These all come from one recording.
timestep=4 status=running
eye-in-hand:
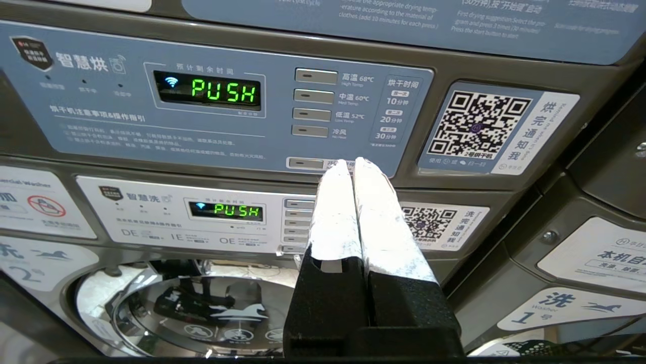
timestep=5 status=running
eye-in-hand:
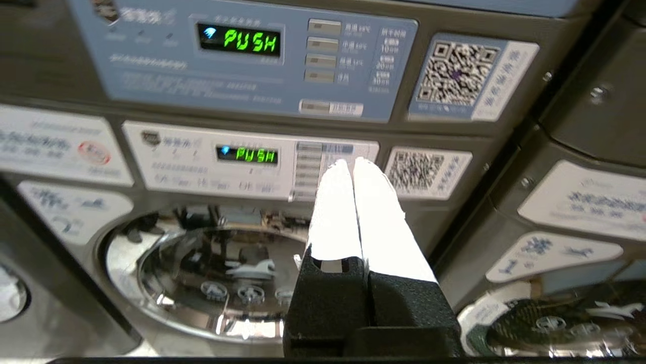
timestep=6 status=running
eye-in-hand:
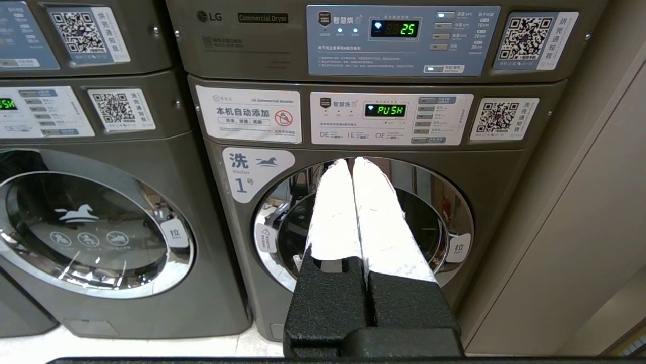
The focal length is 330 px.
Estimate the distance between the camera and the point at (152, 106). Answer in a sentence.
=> From the viewpoint of this photo, the point at (152, 106) is 61.4 cm away.
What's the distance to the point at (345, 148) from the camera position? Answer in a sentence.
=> The z-distance from the camera to the point at (345, 148) is 62.2 cm.
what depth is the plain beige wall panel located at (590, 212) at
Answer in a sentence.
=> From the lens, the plain beige wall panel located at (590, 212) is about 70.5 cm away.
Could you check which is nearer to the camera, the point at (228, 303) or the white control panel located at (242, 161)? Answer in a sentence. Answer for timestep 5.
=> Comparing the point at (228, 303) and the white control panel located at (242, 161), the smaller distance from the camera belongs to the white control panel located at (242, 161).
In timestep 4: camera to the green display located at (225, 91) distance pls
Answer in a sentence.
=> Looking through the camera, the green display located at (225, 91) is about 21.7 cm away.
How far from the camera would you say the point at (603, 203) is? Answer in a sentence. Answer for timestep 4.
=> From the lens, the point at (603, 203) is about 31.9 cm away.
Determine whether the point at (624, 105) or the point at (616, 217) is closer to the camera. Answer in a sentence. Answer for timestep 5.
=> Of the point at (624, 105) and the point at (616, 217), the lower depth value goes to the point at (624, 105).
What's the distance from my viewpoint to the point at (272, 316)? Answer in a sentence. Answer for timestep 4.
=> From the lens, the point at (272, 316) is about 55.6 cm away.
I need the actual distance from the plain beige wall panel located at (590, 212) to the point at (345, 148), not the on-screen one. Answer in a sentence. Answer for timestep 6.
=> The point at (345, 148) lies at a distance from the plain beige wall panel located at (590, 212) of about 56.1 cm.
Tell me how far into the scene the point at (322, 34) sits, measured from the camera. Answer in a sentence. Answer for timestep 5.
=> The z-distance from the camera to the point at (322, 34) is 27.2 cm.
